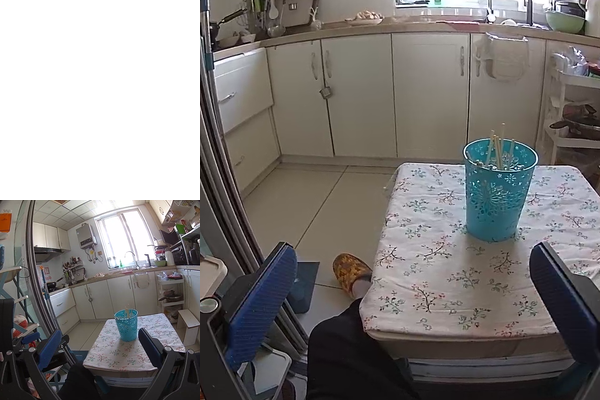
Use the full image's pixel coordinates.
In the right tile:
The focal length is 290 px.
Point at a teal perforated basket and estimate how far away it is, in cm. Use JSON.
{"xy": [499, 190], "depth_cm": 44.9}
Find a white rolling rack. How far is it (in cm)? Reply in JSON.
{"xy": [583, 112], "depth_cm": 120.3}
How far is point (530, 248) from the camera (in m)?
0.486
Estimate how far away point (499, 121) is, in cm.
140.1
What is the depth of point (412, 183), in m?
0.692
